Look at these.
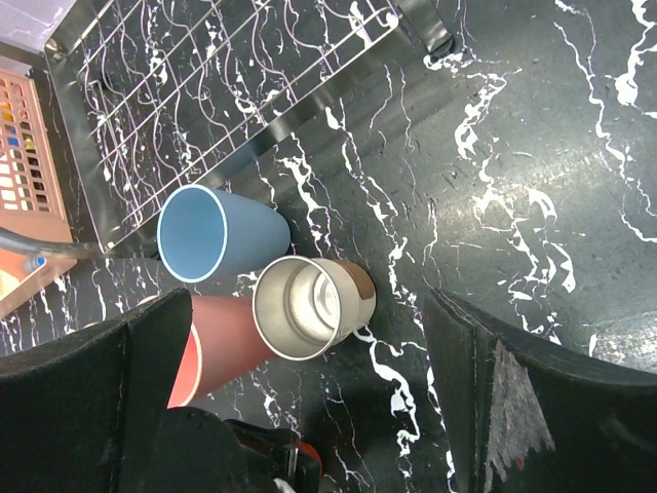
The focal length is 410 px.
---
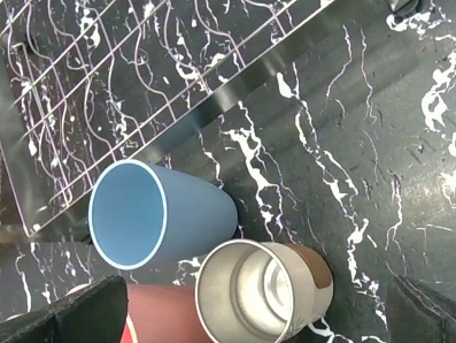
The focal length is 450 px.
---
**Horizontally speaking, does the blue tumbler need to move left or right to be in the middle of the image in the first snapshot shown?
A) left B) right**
B

